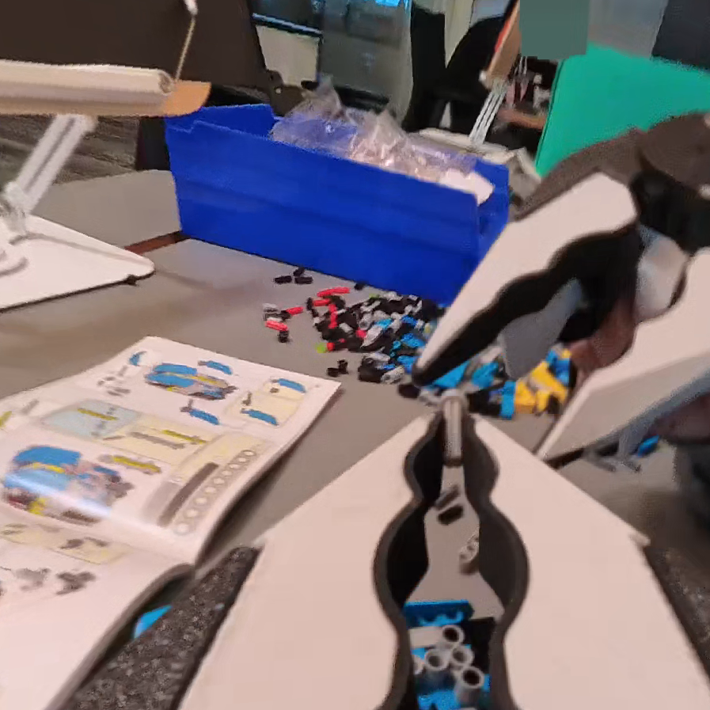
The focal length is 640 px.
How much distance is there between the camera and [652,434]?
26.8 centimetres

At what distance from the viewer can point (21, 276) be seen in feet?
1.680

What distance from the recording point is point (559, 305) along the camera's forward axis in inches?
8.67

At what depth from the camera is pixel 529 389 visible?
451 mm

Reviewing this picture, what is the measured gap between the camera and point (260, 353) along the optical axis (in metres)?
0.457

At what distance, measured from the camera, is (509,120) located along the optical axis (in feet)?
8.765

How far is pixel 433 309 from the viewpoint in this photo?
1.858ft
